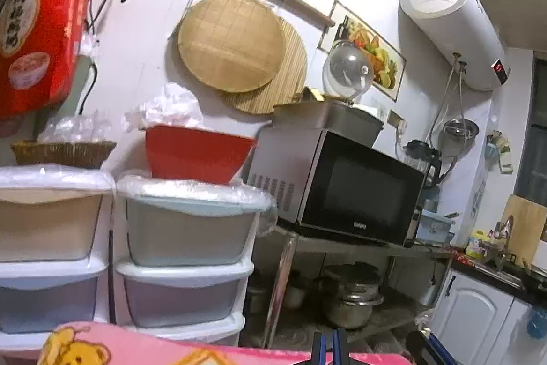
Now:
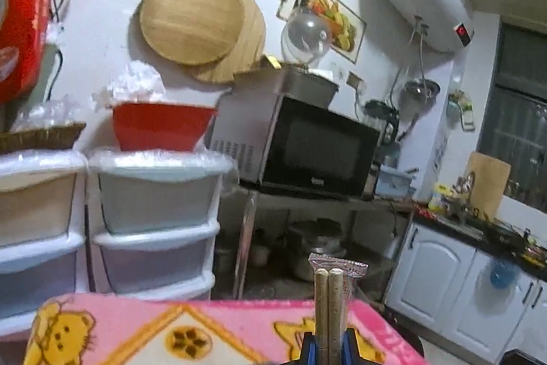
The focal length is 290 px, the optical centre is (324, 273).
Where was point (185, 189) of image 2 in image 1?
[219, 224]
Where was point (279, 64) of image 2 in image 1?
[322, 97]
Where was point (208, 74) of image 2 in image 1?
[247, 104]
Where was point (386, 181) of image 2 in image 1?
[426, 226]
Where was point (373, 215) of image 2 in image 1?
[411, 261]
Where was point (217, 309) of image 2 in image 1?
[245, 358]
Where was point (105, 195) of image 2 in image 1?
[131, 222]
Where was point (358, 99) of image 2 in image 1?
[399, 139]
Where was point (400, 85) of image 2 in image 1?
[439, 125]
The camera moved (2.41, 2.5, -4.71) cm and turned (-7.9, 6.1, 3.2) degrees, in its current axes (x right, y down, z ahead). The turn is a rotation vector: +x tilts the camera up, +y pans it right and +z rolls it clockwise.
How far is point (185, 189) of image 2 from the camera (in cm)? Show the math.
Same point in image 1: (219, 224)
Lens distortion: too large to triangulate
Depth ≈ 58.7 cm
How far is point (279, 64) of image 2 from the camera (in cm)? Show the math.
Same point in image 1: (322, 97)
Lens distortion: too large to triangulate
Depth ≈ 65.9 cm
